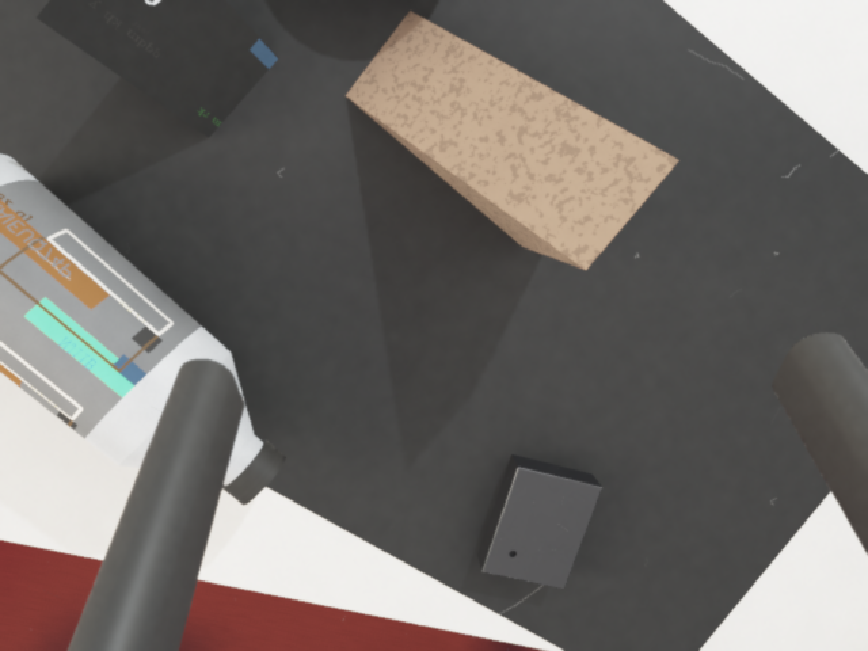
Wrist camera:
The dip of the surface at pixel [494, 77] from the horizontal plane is 41°.
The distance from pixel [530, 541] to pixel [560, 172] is 208mm.
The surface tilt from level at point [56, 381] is 13°.
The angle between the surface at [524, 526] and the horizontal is 0°.
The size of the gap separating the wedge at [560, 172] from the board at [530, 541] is 118mm.
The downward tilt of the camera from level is 77°.
